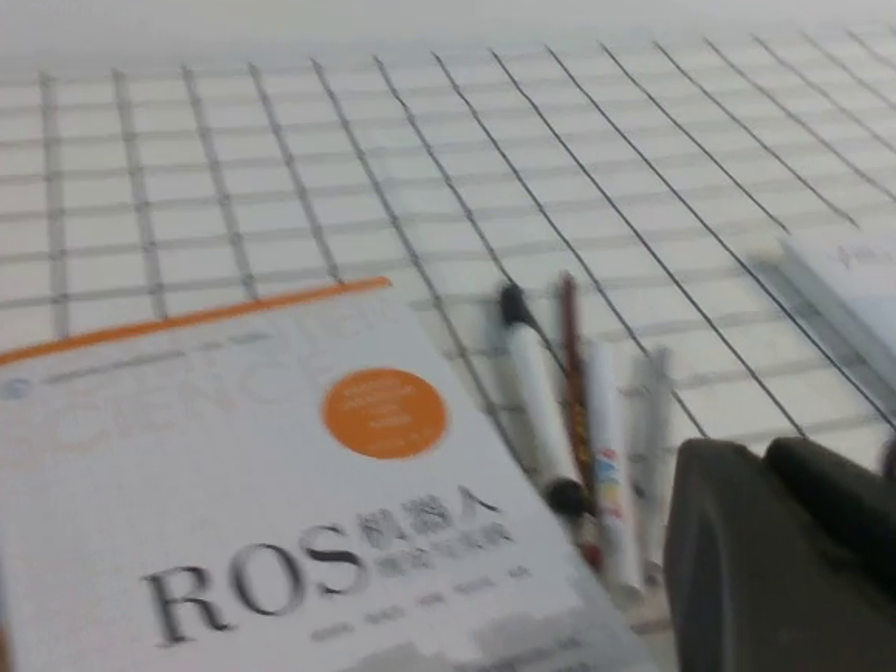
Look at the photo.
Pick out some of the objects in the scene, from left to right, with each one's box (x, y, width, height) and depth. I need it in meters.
1. white pen: [500, 283, 90, 236]; 0.395 m
2. brown pen: [562, 274, 40, 297]; 0.432 m
3. white pen: [585, 341, 59, 258]; 0.368 m
4. white pen: [641, 347, 31, 237]; 0.466 m
5. white book: [783, 232, 113, 157]; 0.517 m

